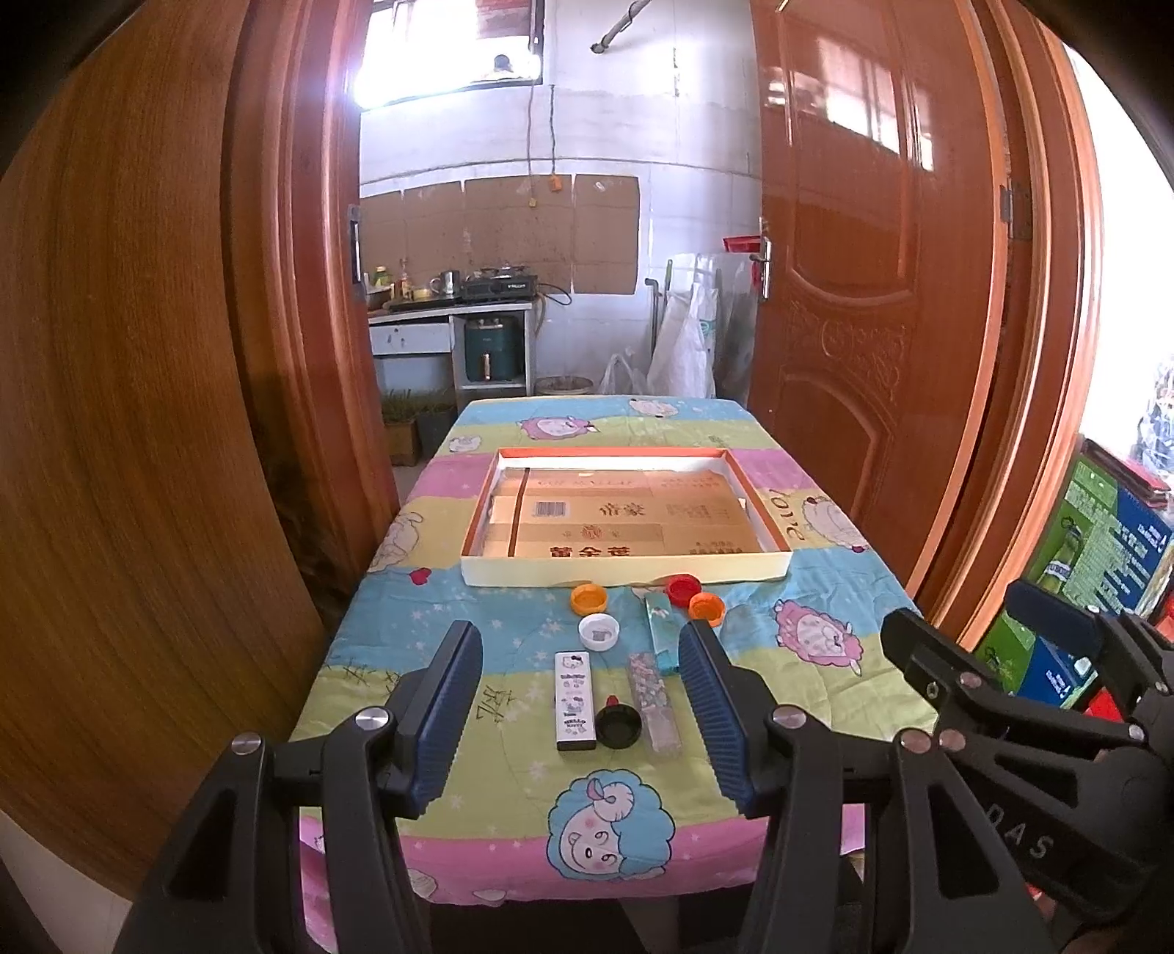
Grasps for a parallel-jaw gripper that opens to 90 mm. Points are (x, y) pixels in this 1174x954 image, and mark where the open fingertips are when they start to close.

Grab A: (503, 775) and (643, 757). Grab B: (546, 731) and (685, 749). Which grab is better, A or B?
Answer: B

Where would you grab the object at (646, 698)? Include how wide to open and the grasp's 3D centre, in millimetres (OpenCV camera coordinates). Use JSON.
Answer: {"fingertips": [[543, 705], [677, 702]], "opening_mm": 90, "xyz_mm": [19, 128, 281]}

